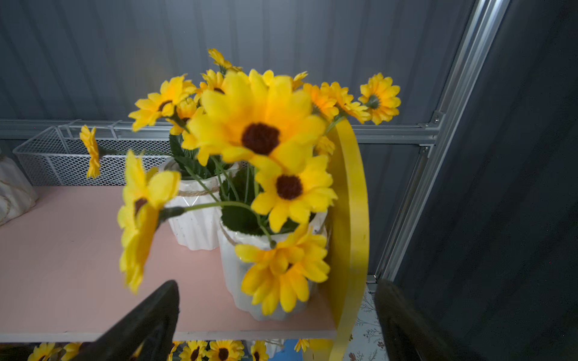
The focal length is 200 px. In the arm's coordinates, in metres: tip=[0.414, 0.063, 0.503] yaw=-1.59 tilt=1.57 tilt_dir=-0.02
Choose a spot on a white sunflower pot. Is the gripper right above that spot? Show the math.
White sunflower pot: at (195, 227)
Where the gripper would land: below the picture
Error right in the picture ≈ -0.089 m
Error up in the picture ≈ 0.103 m
Picture right, in the arm's axes = (cos(yaw), sin(yaw)) = (cos(-1.59), sin(-1.59)) = (-0.019, -1.000)
Picture up, in the arm's axes = (-sin(yaw), cos(yaw)) = (1.000, -0.019)
Move = error right × picture right + error up × picture up = -0.089 × (-0.019, -1.000) + 0.103 × (1.000, -0.019) = (0.105, 0.087) m
Target = tip + move = (0.414, 0.063) + (0.105, 0.087) = (0.519, 0.150) m
Distance to move = √(0.105² + 0.087²) = 0.136 m
Lined up (within 0.02 m)? 0.136 ≥ 0.02, so no
